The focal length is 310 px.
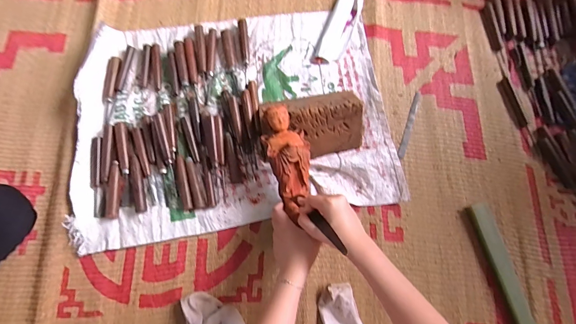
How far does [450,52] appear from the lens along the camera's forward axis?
2.361ft

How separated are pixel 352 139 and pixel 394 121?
110 mm

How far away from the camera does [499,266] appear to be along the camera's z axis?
61.1 centimetres

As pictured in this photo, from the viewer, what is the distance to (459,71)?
710 mm

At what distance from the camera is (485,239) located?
24.35 inches

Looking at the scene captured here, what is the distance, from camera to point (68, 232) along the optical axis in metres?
0.598

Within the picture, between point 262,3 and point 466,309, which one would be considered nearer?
point 466,309

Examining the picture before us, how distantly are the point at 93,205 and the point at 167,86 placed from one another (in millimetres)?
292

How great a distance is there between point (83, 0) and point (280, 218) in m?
0.713

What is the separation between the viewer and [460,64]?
71.5 centimetres

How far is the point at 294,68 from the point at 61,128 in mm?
523

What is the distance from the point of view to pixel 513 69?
70.5cm

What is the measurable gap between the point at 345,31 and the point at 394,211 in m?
0.424

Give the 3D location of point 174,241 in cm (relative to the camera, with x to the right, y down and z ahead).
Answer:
(-22.6, 15.9, 61.7)

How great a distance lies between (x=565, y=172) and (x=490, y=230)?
0.216 meters

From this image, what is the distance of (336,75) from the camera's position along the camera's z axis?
0.699 m

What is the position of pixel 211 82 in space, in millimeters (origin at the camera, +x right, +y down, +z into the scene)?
(-171, -178, 691)

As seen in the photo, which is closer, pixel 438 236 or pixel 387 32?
pixel 438 236

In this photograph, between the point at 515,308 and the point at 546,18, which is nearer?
the point at 515,308

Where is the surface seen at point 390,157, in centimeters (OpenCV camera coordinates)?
(21.2, -0.9, 64.3)

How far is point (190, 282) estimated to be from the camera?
23.54 inches
